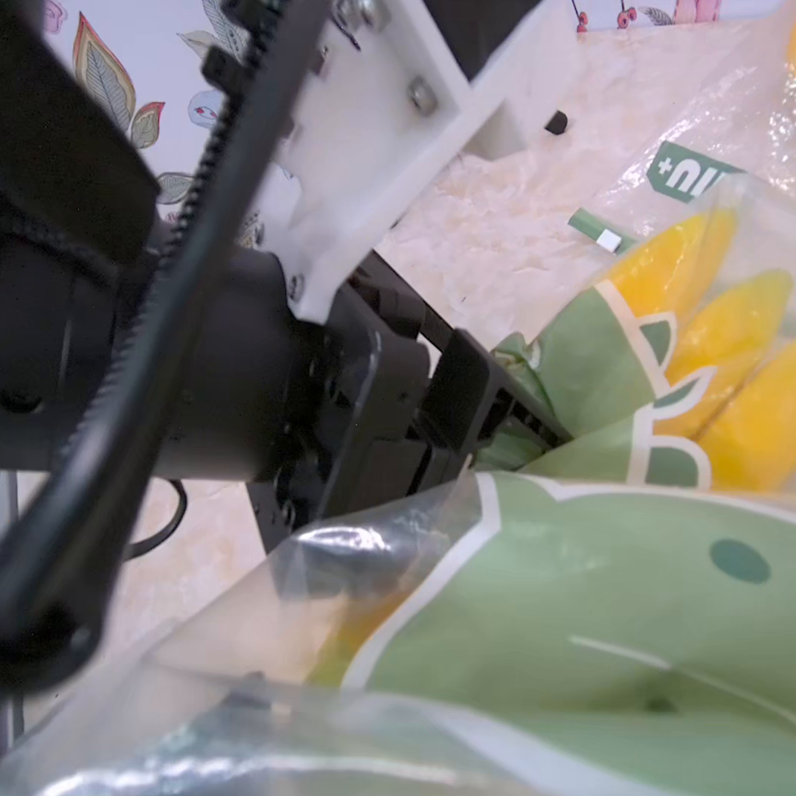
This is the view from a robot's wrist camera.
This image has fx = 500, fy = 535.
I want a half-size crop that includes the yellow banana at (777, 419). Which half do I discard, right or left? Left
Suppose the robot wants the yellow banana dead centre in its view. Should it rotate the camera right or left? Right
